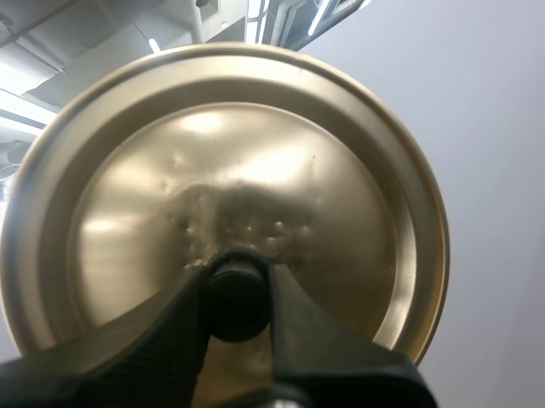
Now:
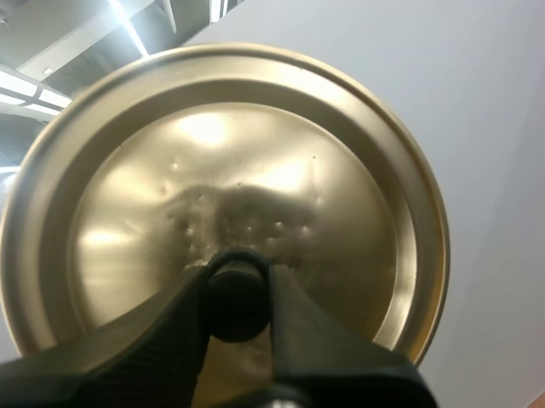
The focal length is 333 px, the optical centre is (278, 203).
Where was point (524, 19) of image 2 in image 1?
out of view
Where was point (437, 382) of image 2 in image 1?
out of view
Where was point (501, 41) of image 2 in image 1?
[532, 94]
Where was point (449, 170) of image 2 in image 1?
[483, 219]
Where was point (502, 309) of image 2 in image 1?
out of view
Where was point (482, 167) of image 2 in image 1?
[518, 217]
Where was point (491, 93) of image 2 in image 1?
[525, 144]
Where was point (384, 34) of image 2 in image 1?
[415, 89]
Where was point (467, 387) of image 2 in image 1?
out of view
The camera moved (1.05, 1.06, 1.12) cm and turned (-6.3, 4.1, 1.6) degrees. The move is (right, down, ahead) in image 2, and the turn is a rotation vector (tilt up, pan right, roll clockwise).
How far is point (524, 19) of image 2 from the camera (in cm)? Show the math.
Match in image 1: out of view, so can't triangulate
Depth ~ 45.4 cm
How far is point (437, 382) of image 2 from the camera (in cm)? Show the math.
Match in image 1: out of view, so can't triangulate
Depth ~ 52.8 cm
